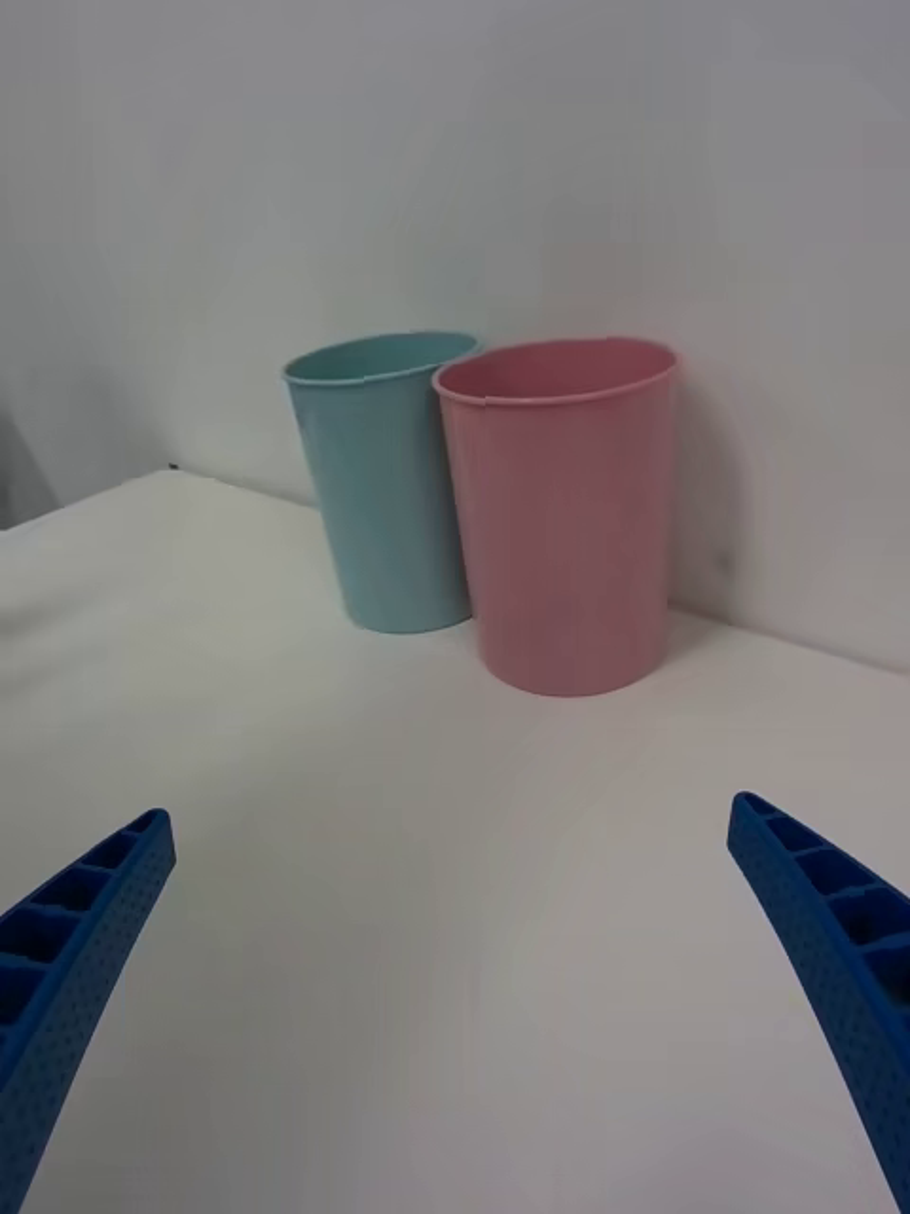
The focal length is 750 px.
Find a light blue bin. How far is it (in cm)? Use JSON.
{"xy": [389, 496], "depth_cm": 58.1}
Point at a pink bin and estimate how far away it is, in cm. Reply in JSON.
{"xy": [564, 522], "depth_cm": 47.6}
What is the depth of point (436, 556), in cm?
61.3
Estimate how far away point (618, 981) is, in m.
0.36
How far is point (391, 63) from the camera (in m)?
0.58
